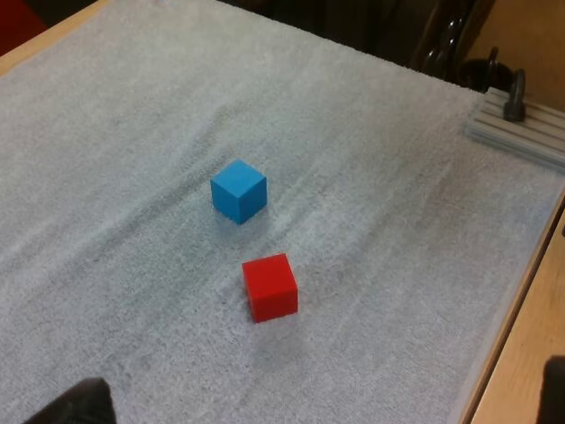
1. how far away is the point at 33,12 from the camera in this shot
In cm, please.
approximately 105.7 centimeters
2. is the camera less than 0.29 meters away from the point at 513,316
nope
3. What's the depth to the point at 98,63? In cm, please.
approximately 72.5 centimeters
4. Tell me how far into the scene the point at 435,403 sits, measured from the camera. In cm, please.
approximately 42.0 centimeters
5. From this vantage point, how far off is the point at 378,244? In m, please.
approximately 0.524 meters
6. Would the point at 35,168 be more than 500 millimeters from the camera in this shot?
yep
